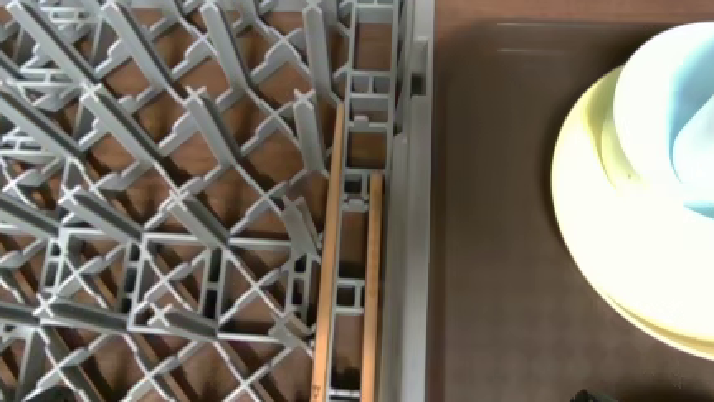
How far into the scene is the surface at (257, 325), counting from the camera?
around 0.305 m
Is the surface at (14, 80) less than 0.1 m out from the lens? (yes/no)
no
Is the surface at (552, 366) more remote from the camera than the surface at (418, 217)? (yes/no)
yes
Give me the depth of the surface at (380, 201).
around 0.323 m
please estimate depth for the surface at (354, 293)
around 0.306 m
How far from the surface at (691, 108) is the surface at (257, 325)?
around 0.280 m
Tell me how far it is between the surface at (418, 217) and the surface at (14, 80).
around 0.297 m
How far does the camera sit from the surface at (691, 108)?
around 0.325 m
